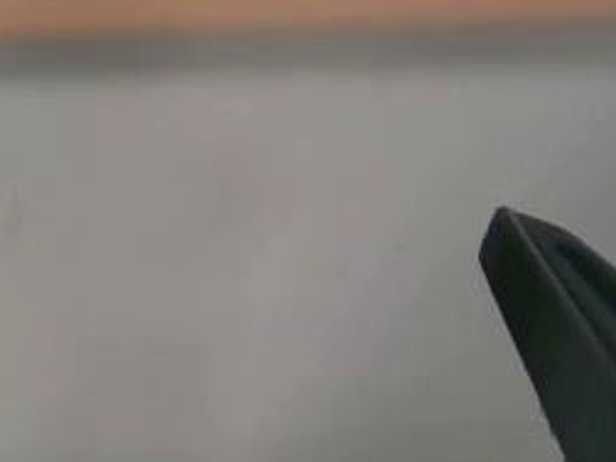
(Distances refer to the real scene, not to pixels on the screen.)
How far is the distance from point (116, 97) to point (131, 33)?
0.090 feet

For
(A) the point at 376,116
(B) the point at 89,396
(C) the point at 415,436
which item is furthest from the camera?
(C) the point at 415,436

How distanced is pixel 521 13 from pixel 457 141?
0.059 metres

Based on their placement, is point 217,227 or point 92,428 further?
point 92,428

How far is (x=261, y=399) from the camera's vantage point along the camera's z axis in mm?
454

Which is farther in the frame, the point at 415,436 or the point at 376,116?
the point at 415,436

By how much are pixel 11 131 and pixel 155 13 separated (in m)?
0.077

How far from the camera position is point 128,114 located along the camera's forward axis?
1.035 ft

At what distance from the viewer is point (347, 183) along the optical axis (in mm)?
364

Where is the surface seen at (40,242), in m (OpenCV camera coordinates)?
(-0.121, 0.005, 0.349)

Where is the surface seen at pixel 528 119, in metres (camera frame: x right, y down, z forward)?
(0.088, -0.046, 0.363)

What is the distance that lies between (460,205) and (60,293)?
0.622 feet

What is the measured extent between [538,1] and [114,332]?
0.237m

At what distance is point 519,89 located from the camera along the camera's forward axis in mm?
351

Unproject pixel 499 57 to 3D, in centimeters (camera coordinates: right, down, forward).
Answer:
(7.1, -6.7, 33.8)

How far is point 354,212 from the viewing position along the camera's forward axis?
377 mm

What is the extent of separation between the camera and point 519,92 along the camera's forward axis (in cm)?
35.2

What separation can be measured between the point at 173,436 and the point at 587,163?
0.851 ft

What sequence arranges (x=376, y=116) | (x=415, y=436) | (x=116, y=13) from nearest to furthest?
(x=116, y=13) → (x=376, y=116) → (x=415, y=436)

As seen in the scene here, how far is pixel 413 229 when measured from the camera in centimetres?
39.1

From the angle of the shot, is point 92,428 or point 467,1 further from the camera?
point 92,428

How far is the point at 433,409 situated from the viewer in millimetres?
490

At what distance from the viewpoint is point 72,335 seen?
0.392 metres
